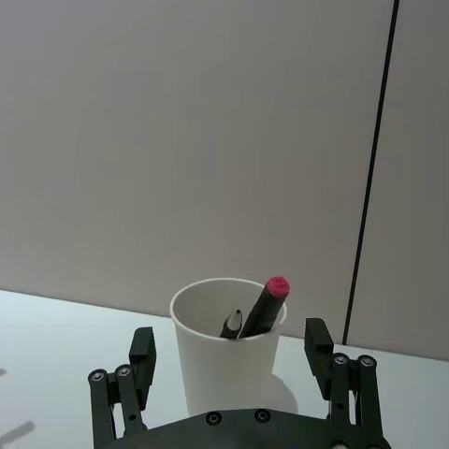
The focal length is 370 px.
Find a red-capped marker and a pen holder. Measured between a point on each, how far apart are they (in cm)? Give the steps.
Red-capped marker: pixel (264, 313), depth ≈ 24.0 cm
Pen holder: pixel (226, 373), depth ≈ 25.3 cm
Gap in the image plane ≈ 5.1 cm
Depth gap = 25.3 − 24.0 = 1.3 cm
Distance = √(gap in the image plane² + depth gap²) = √(5.1² + 1.3²) = 5.3 cm
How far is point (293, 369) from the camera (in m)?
0.383
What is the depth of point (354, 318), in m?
0.402
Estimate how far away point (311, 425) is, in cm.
9.9
